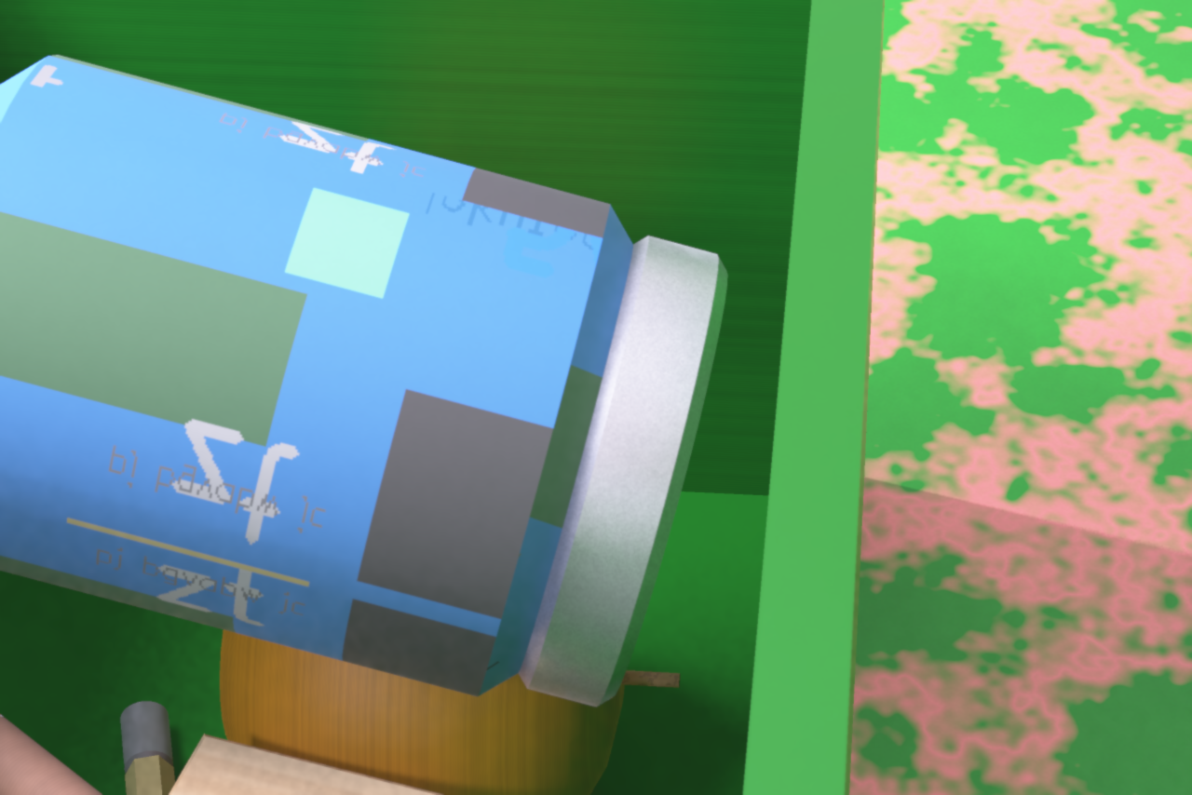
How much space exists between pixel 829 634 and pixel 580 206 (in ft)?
0.39

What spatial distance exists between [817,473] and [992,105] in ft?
1.23

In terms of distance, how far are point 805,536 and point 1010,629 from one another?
23.4 cm

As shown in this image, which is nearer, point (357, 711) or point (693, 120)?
point (357, 711)

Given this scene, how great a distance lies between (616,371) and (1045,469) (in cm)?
21.4

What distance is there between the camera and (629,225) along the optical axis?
525 mm

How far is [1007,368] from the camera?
23.67 inches

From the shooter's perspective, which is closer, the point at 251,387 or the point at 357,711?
the point at 251,387

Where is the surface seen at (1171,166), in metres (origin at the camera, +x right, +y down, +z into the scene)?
(0.141, -0.057, 0.658)

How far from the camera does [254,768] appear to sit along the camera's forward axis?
0.44 metres

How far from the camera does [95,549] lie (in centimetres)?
38.9

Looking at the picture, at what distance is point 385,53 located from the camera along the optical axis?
50.5 centimetres

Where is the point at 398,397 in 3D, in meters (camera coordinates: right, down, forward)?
(-0.028, 0.000, 0.376)

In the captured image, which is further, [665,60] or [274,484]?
[665,60]

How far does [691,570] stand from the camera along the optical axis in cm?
55.1

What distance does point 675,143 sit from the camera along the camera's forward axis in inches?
20.13

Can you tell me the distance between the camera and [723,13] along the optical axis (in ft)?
1.61

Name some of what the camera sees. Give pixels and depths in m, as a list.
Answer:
- jar (336, 386): 0.376 m
